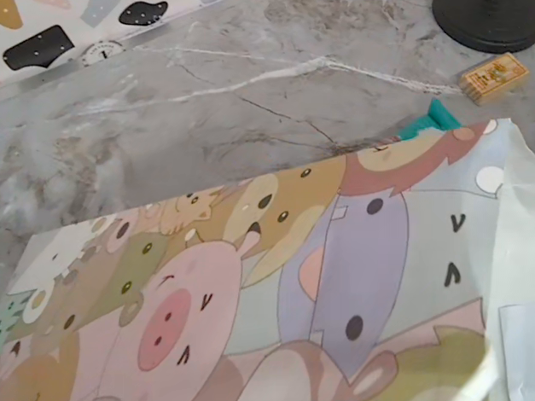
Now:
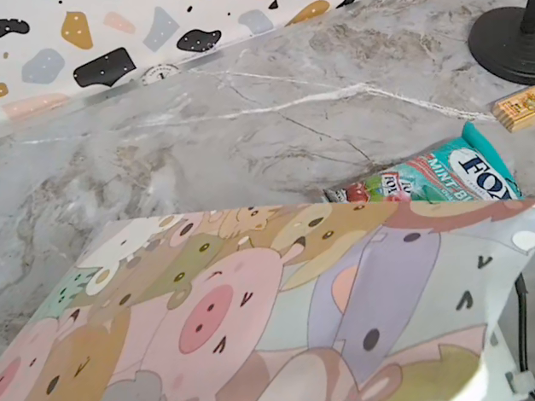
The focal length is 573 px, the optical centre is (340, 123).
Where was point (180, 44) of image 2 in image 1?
[123, 18]
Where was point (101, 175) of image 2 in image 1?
[40, 171]
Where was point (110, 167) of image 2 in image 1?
[50, 162]
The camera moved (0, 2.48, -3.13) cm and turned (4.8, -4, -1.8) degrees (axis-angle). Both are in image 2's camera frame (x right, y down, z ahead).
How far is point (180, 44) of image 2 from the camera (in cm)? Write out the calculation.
In image 1: (123, 18)
Lens distortion: small, but non-square pixels can throw off triangulation
Depth ≈ 61.3 cm
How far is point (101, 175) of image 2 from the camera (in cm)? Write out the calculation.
In image 1: (40, 171)
Lens distortion: small
With the camera's turn undone = (40, 171) rotated by (-4.8, 4, 1.8) degrees = (85, 209)
Shift in y = 209 − 175 = 34 px
Pixels from centre = 209 − 123 = 86 px
Depth = (focal length × move down − pixels from centre × move ahead) ÷ shift = (573 × 2.48 − 86 × (-3.13)) ÷ 34 = (1421.04 − (-269.18)) ÷ 34 = 1690.22 ÷ 34 = 49.7 cm
